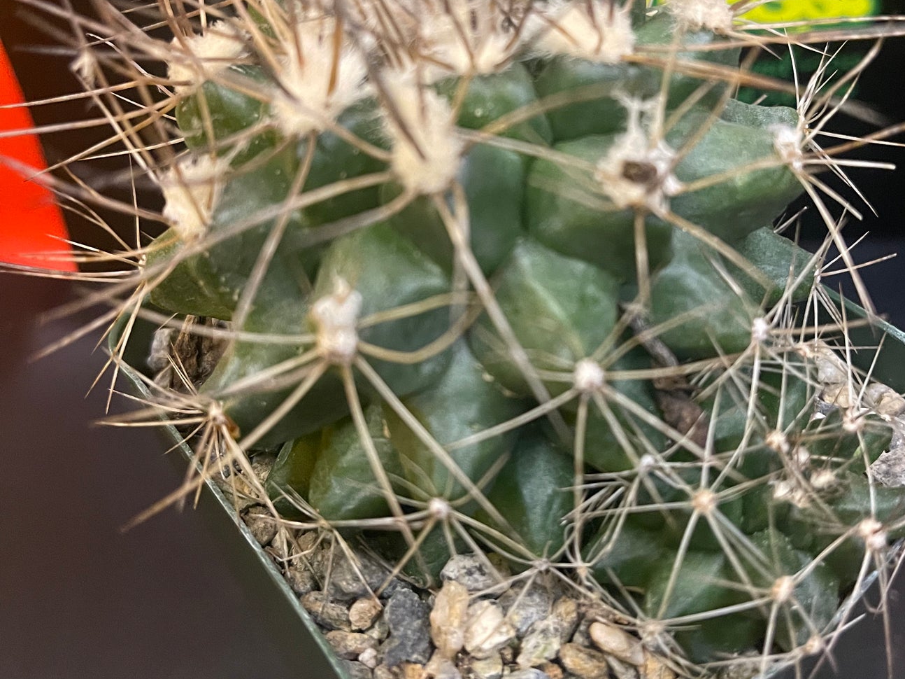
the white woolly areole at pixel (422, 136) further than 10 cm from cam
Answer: Yes.
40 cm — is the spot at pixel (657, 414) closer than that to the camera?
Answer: Yes.
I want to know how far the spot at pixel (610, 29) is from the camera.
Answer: 14.0 cm.
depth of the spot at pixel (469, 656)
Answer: 16.2 cm.
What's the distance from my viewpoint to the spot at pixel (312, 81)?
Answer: 13.4 cm.
